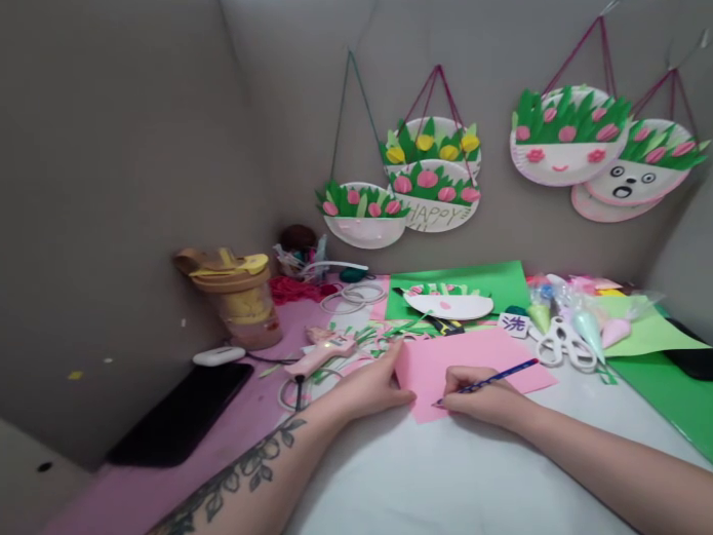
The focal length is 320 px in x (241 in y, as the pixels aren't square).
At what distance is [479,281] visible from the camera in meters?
0.661

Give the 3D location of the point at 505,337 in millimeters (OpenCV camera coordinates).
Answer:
(242, 153, 487)

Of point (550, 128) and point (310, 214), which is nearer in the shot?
point (550, 128)

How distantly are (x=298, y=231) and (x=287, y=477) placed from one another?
550 millimetres

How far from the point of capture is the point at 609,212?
0.550m

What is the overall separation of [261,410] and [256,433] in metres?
0.040

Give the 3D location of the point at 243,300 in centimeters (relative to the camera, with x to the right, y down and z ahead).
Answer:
(-15.4, 6.3, 48.9)

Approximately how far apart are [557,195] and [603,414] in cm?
49.7

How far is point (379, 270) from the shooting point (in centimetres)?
75.7

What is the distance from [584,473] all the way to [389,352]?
0.859 ft

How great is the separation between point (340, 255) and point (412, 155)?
32.2 cm

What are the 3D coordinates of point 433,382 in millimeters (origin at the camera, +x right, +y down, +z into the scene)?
(104, 210, 419)

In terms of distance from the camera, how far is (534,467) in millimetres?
282

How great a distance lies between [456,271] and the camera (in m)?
0.705

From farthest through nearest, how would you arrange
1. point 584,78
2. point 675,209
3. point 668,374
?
1. point 675,209
2. point 584,78
3. point 668,374

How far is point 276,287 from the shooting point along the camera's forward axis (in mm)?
680

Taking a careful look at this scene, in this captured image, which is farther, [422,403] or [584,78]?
[584,78]

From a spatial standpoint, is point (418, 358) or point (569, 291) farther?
point (569, 291)

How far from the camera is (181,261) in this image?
464mm

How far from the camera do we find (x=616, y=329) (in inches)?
17.75

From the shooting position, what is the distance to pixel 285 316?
62.9 centimetres

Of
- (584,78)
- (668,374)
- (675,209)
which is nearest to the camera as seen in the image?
(668,374)

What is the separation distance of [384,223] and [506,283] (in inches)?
11.98
